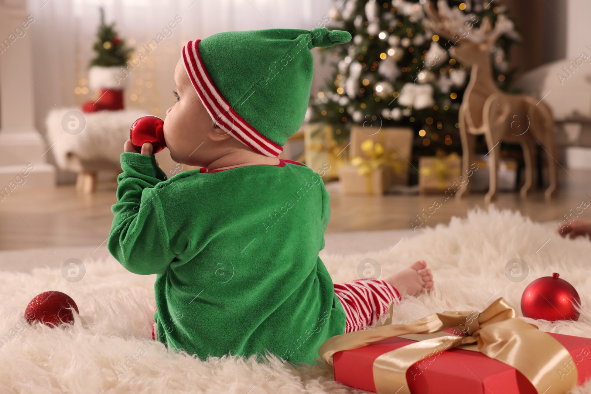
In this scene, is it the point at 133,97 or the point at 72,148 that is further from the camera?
the point at 133,97

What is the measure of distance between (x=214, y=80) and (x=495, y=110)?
2431 mm

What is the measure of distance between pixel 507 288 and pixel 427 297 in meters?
0.18

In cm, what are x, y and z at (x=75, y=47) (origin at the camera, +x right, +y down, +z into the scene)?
(-150, -102, 371)

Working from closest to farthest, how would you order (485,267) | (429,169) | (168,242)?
(168,242)
(485,267)
(429,169)

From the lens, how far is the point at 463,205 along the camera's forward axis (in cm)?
261

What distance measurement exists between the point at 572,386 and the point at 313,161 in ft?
9.47

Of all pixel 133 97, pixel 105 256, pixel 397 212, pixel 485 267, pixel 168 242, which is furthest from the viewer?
pixel 133 97

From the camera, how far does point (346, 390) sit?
67cm

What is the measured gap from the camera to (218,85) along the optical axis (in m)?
0.69

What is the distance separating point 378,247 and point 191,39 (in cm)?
273

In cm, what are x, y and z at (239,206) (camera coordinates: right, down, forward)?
(-7, 1, 69)

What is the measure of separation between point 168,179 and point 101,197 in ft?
7.98

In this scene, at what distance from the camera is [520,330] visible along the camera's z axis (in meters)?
0.65

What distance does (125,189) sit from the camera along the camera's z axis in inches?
28.2

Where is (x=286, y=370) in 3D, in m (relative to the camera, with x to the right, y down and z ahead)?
(-0.01, 0.22, 0.70)

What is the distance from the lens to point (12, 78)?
139 inches

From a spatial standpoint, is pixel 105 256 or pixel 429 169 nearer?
pixel 105 256

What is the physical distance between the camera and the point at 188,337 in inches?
29.1

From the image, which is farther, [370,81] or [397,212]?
[370,81]

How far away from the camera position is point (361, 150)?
327 cm

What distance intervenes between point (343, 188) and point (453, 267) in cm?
188

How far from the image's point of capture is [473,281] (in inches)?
45.7
